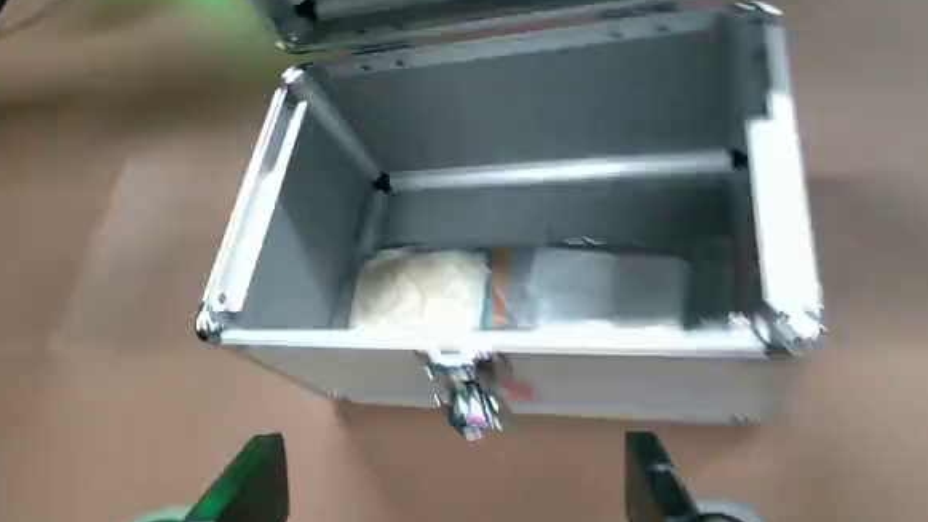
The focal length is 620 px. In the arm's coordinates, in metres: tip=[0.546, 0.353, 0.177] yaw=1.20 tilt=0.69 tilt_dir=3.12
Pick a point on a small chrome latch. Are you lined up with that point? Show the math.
Small chrome latch: at (465, 377)
Going straight down, the gripper lands at: (577, 509)
Gap right in the image ≈ -0.021 m
Gap up in the image ≈ 0.037 m
Image right, in the arm's axes = (cos(yaw), sin(yaw)) = (cos(1.20), sin(1.20)) = (0.362, 0.932)
Image up, in the arm's axes = (-sin(yaw), cos(yaw)) = (-0.932, 0.362)
Move = gap right × image right + gap up × image up = -0.021 × (0.362, 0.932) + 0.037 × (-0.932, 0.362) = (-0.042, -0.006) m
Target = tip + move = (0.546, 0.353) + (-0.042, -0.006) = (0.504, 0.347) m
Length of the move = √((-0.042)² + (-0.006)²) = 0.042 m
Lined up (within 0.02 m)? 0.042 ≥ 0.02, so no
